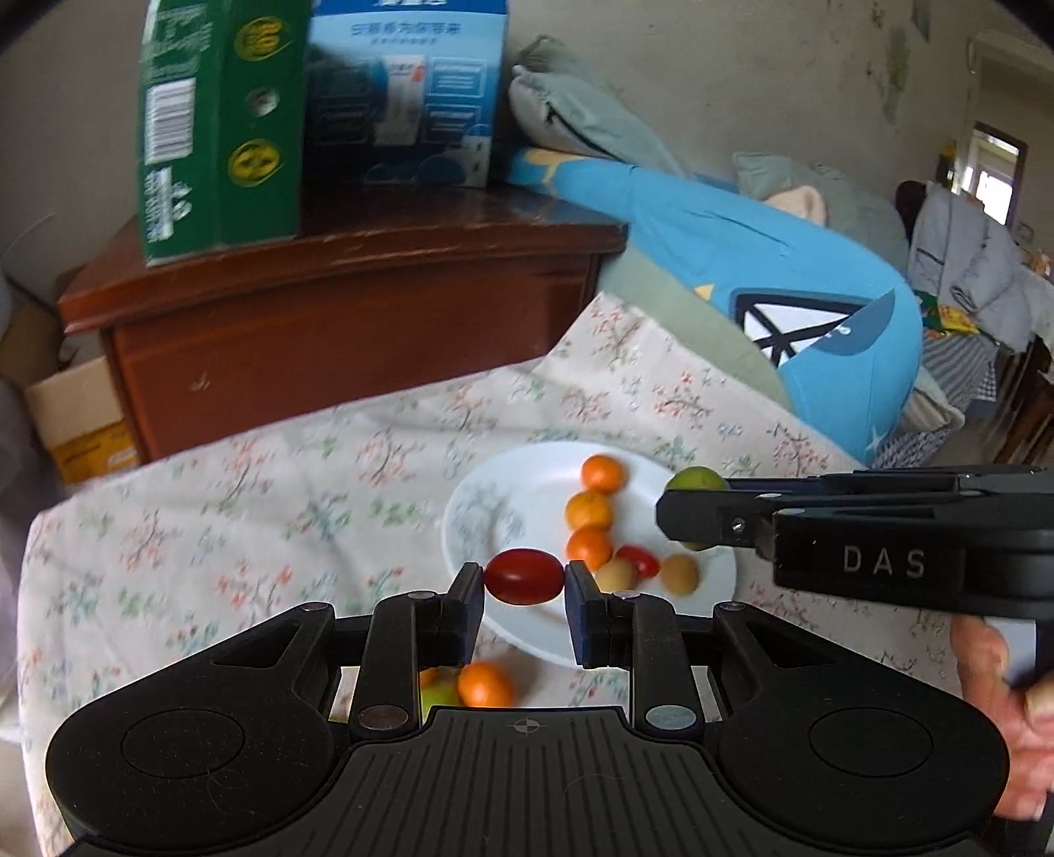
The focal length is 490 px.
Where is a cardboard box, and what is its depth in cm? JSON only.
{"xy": [404, 78], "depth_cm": 43.1}
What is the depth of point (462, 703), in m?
0.22
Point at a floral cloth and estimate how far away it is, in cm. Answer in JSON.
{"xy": [184, 552], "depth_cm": 27.7}
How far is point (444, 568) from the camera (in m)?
0.31
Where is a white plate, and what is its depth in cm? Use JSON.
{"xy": [510, 501], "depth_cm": 35.9}
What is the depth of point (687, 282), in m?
0.40
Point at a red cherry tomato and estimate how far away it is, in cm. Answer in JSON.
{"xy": [521, 575], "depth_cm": 15.0}
